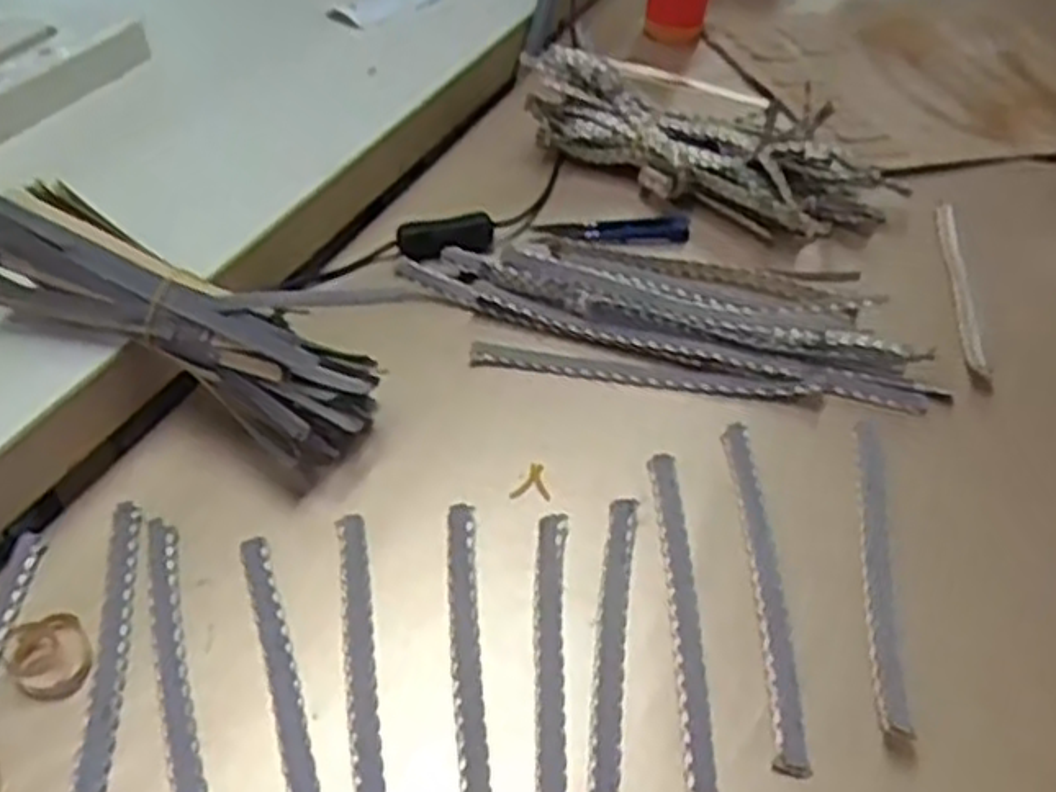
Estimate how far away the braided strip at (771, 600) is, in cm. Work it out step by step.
Opposite edges: (739, 423), (795, 777)
Actual size ≈ 16.3 cm
Apparent size = sqrt((795 - 739)^2 + (777 - 423)^2) = 358 px
Focal length ≈ 1010 px
Distance = focal length * actual size / apparent size = 1010 * 16.3 / 358 = 46.0 cm
